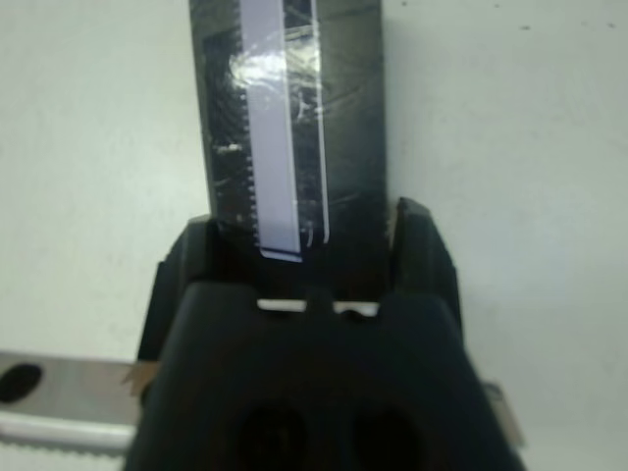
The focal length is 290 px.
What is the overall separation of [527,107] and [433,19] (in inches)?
1.85

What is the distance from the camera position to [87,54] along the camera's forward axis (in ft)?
0.374

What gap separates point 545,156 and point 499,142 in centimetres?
1.7

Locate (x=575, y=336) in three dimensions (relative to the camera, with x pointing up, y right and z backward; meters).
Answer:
(-0.035, 0.097, -0.099)

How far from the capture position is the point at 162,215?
11.0cm

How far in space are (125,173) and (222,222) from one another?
51 millimetres

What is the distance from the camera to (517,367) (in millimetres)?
100

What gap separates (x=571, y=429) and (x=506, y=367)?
33mm

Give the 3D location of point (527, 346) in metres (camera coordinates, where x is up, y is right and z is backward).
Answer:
(-0.038, 0.080, -0.100)

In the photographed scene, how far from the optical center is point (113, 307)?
0.110m

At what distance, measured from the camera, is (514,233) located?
101mm

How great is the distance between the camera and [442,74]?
105 mm

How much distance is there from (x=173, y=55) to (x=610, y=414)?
20.9cm

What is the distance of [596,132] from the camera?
3.96 inches

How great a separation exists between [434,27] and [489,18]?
0.068ft

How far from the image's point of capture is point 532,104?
10.2 cm

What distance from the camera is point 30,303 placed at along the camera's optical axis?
112 millimetres

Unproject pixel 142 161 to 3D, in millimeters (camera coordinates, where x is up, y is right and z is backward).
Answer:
(29, -59, -111)
